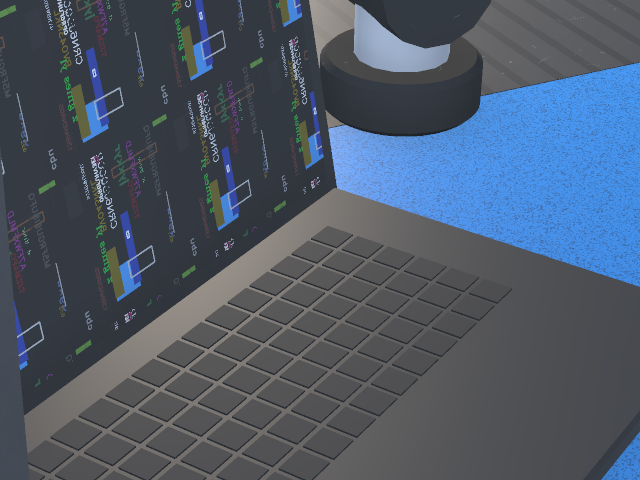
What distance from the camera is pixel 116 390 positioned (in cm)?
75.8

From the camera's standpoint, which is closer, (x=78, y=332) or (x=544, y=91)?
(x=78, y=332)

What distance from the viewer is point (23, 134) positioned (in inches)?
28.30

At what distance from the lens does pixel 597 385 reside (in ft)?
2.526

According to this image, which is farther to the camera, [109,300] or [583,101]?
[583,101]

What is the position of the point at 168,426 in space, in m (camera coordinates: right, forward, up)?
(-0.067, 0.735, -0.083)

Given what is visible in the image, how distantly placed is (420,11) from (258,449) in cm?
34.8

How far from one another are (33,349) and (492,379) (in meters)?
0.211

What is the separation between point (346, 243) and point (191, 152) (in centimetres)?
10.7

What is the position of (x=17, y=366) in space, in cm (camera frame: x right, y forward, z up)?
(-7.2, 39.3, -3.0)

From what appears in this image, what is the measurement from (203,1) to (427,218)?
180mm

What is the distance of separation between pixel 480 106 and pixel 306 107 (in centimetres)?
19.0

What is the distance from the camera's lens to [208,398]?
2.472ft

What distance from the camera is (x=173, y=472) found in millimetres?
707

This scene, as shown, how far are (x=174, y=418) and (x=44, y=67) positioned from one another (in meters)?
0.165

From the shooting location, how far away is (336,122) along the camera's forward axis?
1.026 m

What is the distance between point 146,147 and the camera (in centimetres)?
78.9

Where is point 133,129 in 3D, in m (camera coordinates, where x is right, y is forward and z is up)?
(-0.088, 0.779, 0.052)

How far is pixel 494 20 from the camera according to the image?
1170 mm

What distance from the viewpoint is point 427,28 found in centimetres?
98.2
